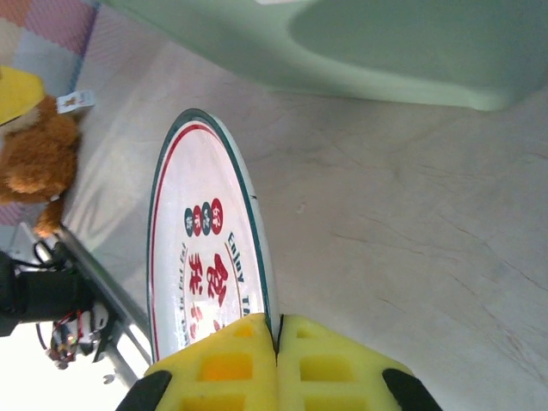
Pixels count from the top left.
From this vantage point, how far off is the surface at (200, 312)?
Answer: It's 17.3 cm away.
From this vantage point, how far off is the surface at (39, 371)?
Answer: It's 47.7 cm away.
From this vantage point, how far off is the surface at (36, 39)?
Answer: It's 56.4 cm away.
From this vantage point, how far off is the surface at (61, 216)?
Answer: It's 51.2 cm away.
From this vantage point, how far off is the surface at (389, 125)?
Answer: It's 21.8 cm away.
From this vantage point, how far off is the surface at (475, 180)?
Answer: It's 18.4 cm away.
